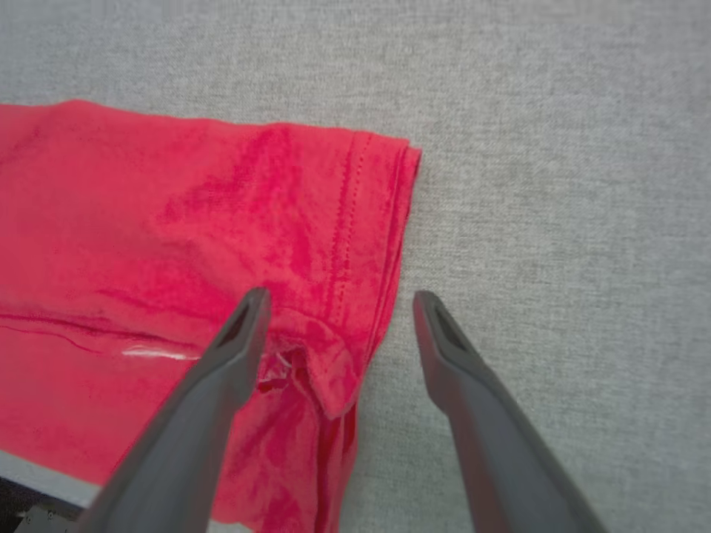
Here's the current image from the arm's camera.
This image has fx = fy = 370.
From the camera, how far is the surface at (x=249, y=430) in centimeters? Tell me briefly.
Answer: Depth: 12.4 centimeters.
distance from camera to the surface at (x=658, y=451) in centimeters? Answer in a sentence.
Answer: The depth is 11.6 centimeters.
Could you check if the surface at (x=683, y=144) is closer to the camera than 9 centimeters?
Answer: No
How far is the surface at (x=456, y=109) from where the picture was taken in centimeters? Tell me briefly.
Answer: Around 13.3 centimeters.
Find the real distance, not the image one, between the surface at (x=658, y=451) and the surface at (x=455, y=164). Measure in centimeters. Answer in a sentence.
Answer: It's about 11.1 centimeters.
